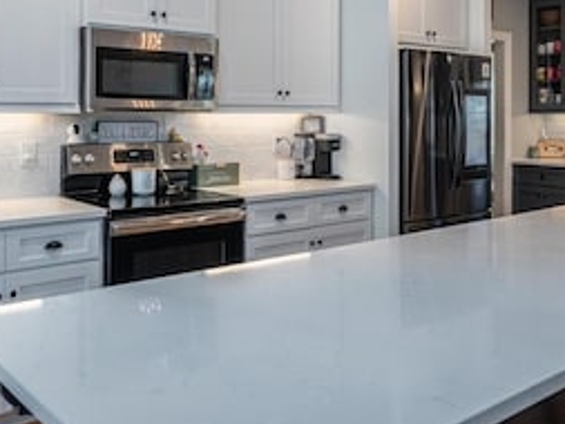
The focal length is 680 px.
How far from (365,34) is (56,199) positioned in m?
2.08

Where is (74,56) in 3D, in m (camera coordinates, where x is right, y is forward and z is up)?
(-1.00, 3.27, 0.76)

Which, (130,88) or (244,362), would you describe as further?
(130,88)

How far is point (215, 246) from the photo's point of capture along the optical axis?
3.49 meters

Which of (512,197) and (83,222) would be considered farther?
(512,197)

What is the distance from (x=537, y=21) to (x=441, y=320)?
547 cm

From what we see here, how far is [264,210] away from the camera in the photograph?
369 centimetres

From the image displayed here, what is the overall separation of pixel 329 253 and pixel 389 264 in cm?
23

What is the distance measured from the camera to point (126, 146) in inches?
145

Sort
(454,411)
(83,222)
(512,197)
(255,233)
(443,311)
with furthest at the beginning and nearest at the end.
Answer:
(512,197), (255,233), (83,222), (443,311), (454,411)

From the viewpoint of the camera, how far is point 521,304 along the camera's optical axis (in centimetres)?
159

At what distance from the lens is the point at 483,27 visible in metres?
4.55

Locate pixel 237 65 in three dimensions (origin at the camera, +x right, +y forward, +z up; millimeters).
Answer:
(-255, 3902, 864)

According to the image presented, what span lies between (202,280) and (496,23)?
16.4 feet

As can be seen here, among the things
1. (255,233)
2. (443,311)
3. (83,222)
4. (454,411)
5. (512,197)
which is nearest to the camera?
(454,411)

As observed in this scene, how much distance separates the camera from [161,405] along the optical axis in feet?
3.63

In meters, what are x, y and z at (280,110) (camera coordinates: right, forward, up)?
(-0.01, 4.12, 0.63)

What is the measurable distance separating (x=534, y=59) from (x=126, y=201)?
441 centimetres

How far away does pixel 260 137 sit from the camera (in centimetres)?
436

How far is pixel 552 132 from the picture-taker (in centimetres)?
631

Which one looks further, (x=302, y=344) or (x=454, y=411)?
(x=302, y=344)

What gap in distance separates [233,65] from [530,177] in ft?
10.9

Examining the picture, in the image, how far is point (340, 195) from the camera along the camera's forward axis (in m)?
4.07
